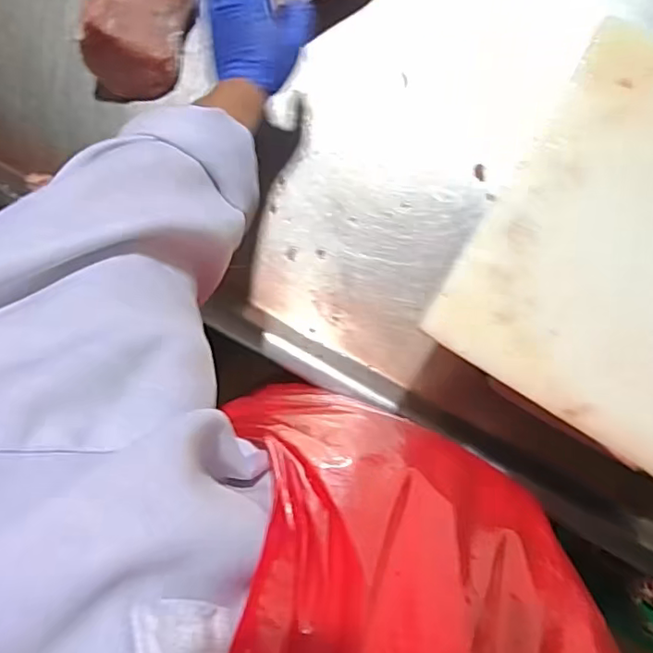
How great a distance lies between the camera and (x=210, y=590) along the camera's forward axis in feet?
0.575

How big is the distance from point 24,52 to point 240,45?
0.355 meters

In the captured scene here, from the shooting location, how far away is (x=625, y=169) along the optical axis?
18.19 inches

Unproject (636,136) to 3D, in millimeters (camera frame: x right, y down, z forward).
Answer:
(252, -156, 459)

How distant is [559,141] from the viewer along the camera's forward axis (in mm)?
463

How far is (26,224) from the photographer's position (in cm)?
26.9

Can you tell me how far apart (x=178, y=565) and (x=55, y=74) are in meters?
0.712

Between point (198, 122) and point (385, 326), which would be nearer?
point (198, 122)

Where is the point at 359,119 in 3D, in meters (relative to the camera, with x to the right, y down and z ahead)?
(0.038, -0.241, 0.649)

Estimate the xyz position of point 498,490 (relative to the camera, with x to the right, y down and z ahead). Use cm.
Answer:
(11.4, 10.7, 39.8)

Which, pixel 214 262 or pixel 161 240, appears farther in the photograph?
pixel 214 262

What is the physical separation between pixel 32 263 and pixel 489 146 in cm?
51.7

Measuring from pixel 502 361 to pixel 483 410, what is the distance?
0.194 metres

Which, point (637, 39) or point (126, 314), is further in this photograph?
point (637, 39)

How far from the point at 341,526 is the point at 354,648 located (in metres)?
0.046

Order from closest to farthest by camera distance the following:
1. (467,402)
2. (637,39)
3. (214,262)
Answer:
1. (214,262)
2. (637,39)
3. (467,402)

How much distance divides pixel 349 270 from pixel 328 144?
149mm

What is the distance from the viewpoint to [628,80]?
17.69 inches

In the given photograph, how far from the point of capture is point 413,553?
0.257m

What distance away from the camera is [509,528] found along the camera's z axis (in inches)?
13.73

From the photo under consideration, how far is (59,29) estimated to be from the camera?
27.14 inches

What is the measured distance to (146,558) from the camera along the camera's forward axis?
16.5 centimetres

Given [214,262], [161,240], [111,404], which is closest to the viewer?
[111,404]
